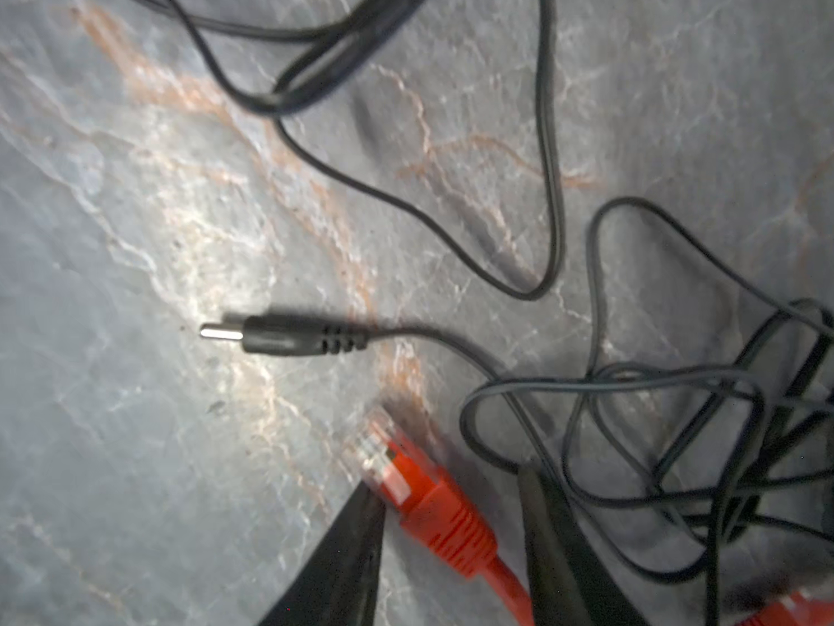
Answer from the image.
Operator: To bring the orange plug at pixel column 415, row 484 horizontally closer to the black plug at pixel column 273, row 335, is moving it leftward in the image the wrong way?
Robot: no
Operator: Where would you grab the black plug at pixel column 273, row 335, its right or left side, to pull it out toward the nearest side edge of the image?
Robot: left
